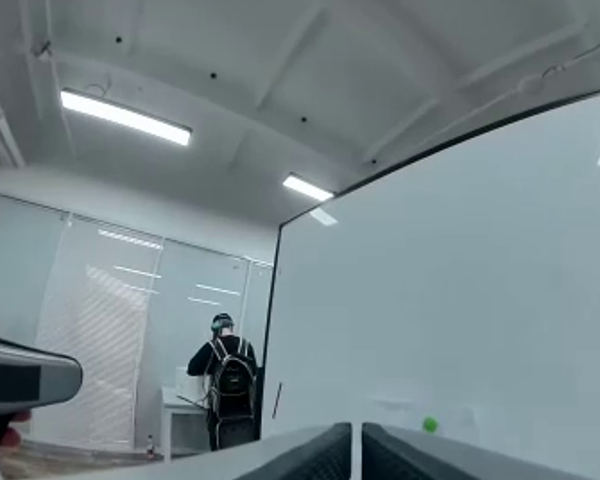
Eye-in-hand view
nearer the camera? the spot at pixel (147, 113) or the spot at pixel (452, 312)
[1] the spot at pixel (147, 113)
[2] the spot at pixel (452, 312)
2
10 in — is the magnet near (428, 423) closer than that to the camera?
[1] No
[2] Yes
1
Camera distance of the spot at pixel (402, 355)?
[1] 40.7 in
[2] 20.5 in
2
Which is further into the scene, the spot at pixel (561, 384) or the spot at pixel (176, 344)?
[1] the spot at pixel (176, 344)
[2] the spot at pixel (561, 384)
1
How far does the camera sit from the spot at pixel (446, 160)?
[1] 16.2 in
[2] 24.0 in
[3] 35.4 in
2
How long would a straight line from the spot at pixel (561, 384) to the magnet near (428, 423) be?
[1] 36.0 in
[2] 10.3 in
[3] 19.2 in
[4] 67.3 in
2
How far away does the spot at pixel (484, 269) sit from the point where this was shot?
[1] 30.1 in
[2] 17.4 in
2
